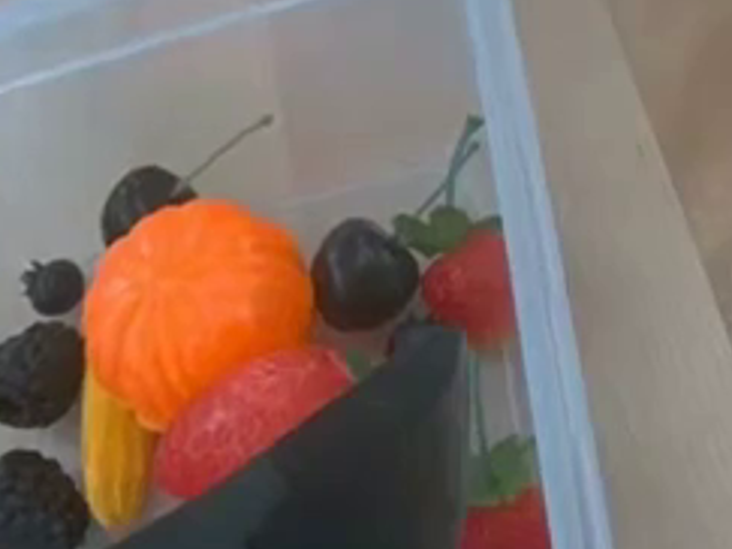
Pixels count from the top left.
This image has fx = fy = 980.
So how far away from us is point x=254, y=538 in this picture? I need it in centimeters. A rough figure will do. Number only.
7

So how far away from us is point x=251, y=496 in this picture? I need it in centimeters. A rough figure will do. Number only.
7

So how far away from us is point x=375, y=336 in this picture? I need it in centimeters. A rough figure will do. Number only.
22

So how far away from us is point x=206, y=444 in this picture? I need it in centimeters. A rough figure will do. Number only.
19

So how far away from us is point x=435, y=227 in this picture? I need it in centimeters. A rough figure will do. Number only.
22

So how far away from us is point x=519, y=197 in this picture? I need it in centimeters. A rough figure will do. Number only.
15

So how far away from us is point x=46, y=469 in this picture? I need it in centimeters. A rough figure will do. Number only.
24

I want to know how far point x=519, y=197 is from point x=206, y=444. I need it in centimeters. A rough figure will do. Number only.
8

